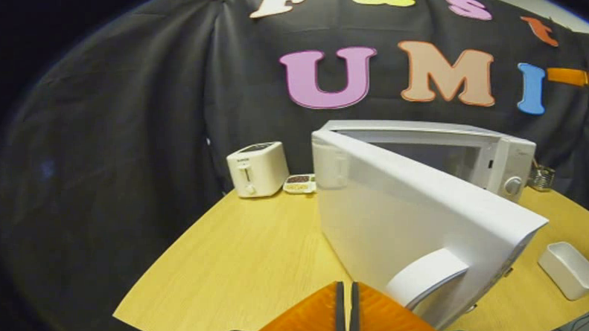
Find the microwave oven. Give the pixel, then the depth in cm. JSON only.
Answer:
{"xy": [466, 159], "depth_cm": 38.5}

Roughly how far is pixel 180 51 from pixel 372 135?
0.733 m

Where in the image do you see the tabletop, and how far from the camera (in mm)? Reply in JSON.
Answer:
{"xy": [243, 263], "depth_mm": 374}

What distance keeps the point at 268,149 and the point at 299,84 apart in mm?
266

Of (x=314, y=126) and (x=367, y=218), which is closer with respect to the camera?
(x=367, y=218)

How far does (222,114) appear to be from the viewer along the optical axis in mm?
807

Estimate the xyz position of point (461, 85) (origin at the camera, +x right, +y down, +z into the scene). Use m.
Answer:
(0.520, -0.334, 0.606)

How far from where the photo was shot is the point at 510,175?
0.981ft

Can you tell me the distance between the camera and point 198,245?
447 millimetres

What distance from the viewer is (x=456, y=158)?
403 mm

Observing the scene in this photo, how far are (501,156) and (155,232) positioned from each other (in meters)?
0.967

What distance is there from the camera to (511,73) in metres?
0.518

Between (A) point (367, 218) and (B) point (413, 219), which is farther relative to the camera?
(A) point (367, 218)

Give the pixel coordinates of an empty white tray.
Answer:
(570, 269)

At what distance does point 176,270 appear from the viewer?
1.199 feet

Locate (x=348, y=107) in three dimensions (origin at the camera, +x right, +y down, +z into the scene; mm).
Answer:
(161, -214, 725)

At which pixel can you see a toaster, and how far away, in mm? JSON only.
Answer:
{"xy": [258, 168], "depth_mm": 642}

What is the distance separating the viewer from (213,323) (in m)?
0.239

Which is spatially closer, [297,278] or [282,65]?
[297,278]

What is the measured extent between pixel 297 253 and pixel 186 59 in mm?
777

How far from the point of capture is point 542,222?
64mm
